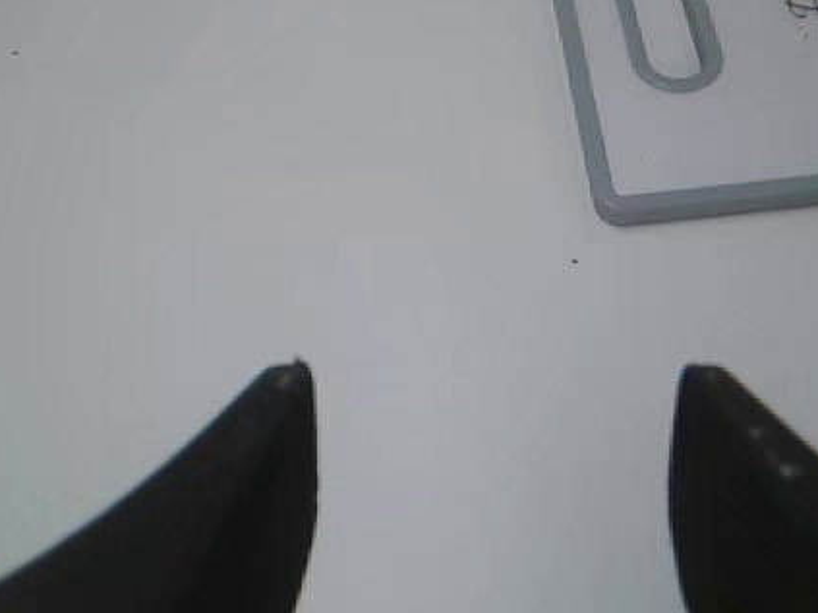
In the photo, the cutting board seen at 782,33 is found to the right of the gripper.
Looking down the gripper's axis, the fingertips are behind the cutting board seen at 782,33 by 0.326 m.
